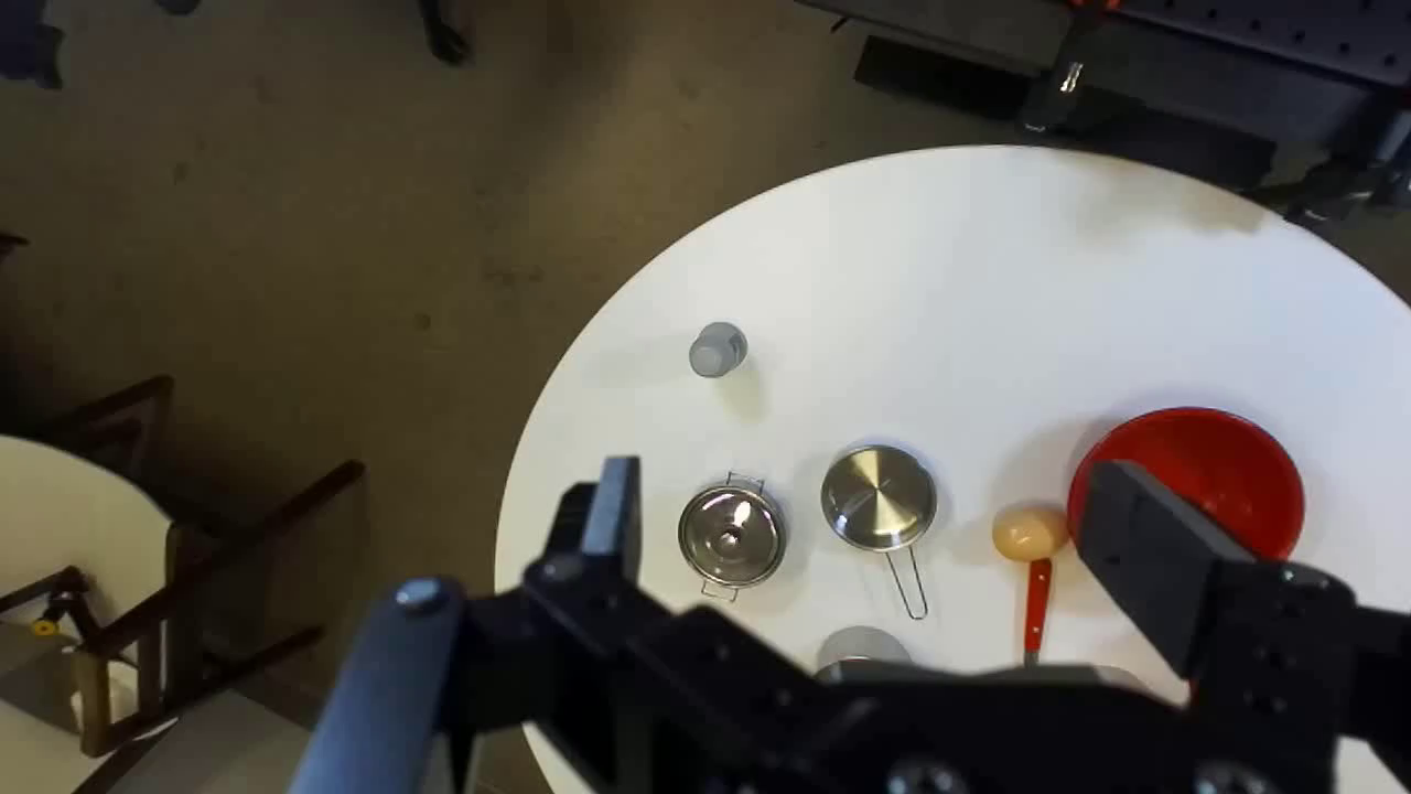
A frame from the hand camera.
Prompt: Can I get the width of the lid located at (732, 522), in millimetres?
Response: 100

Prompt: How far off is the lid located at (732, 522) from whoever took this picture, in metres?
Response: 0.747

